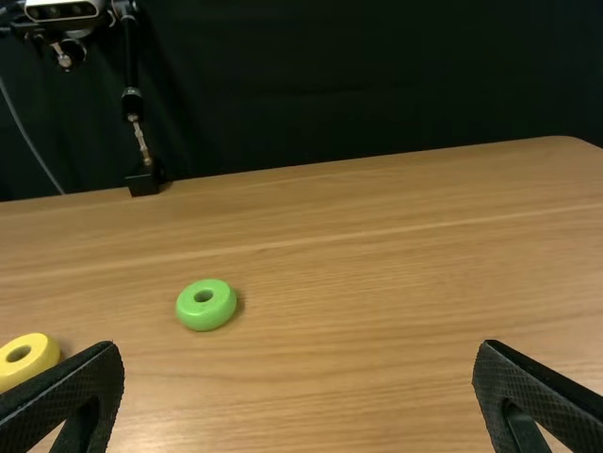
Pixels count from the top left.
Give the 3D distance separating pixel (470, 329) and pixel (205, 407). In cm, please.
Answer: about 20.8 centimetres
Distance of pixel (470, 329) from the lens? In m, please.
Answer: about 0.285 metres
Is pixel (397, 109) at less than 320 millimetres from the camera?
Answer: no
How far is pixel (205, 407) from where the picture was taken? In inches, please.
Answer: about 10.0 inches
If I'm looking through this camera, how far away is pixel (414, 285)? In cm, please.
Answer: about 33.7 centimetres
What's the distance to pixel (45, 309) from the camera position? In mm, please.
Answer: about 368 millimetres
